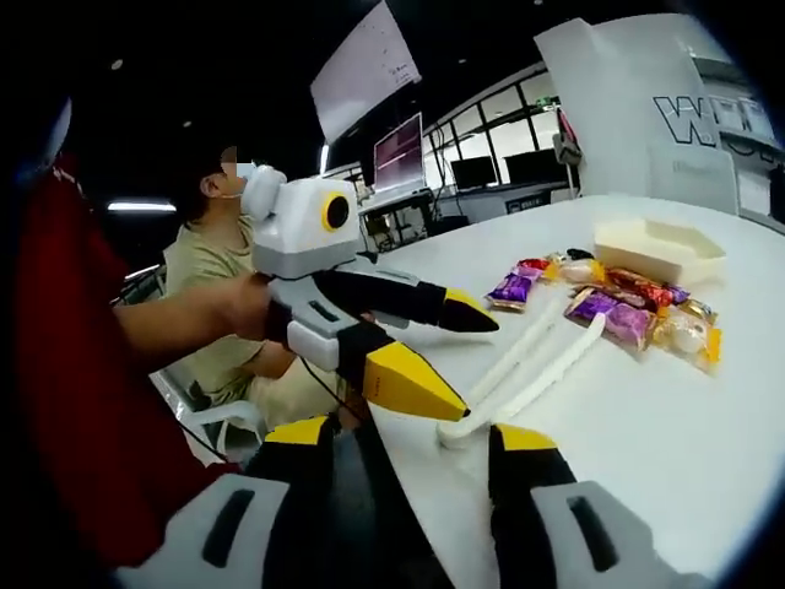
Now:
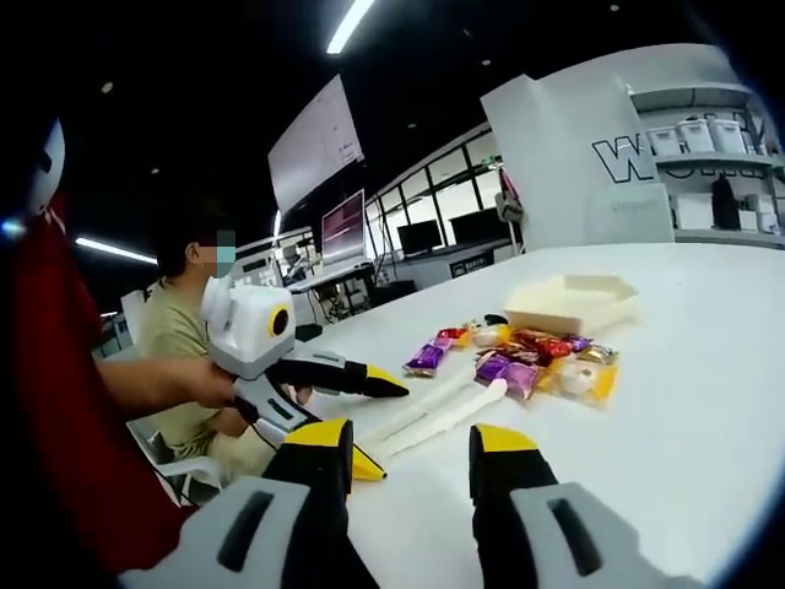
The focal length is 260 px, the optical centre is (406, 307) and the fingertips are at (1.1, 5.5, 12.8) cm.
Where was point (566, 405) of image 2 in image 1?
[678, 363]
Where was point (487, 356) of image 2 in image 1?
[586, 293]
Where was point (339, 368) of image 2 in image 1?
[411, 287]
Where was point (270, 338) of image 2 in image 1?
[323, 229]
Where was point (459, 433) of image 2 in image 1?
[570, 385]
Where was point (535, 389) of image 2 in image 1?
[650, 338]
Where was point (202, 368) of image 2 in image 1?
[238, 286]
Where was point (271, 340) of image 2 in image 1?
[324, 234]
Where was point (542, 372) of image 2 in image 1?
[655, 319]
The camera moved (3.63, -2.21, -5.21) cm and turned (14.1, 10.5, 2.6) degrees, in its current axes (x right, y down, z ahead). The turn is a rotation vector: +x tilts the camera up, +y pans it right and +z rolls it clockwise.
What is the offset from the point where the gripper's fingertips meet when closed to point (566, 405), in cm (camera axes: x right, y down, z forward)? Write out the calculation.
Same point in image 1: (678, 363)
Lens distortion: too large to triangulate
Estimated depth ≈ 16.9 cm
Right of the camera ≈ 12.7 cm
Down from the camera ≈ 7.9 cm
From the fingertips = (right, down, depth) - fingertips = (12.7, 7.9, 16.9) - (1.1, 5.5, 12.8) = (11.6, 2.4, 4.1) cm
Between the fingers? no
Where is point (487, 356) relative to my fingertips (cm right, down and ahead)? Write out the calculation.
Same point in image 1: (586, 293)
Lens distortion: too large to triangulate
Estimated depth ≈ 26.3 cm
Right of the camera ≈ 8.5 cm
Down from the camera ≈ 5.2 cm
From the fingertips = (right, down, depth) - fingertips = (8.5, 5.2, 26.3) - (1.1, 5.5, 12.8) = (7.4, -0.3, 13.5) cm
Between the fingers? no
